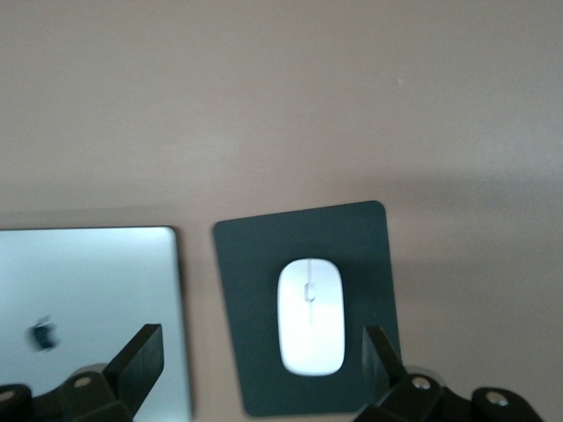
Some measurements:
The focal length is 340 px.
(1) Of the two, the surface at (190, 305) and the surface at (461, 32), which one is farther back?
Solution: the surface at (190, 305)
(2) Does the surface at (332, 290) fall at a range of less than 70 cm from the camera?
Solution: yep
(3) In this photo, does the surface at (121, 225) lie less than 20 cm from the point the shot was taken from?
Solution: nope
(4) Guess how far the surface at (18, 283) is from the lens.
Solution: 34.3 cm
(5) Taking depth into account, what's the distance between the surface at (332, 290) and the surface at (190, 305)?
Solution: 14.2 cm
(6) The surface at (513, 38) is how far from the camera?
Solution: 27.9 cm
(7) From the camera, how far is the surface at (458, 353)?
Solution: 31.8 cm
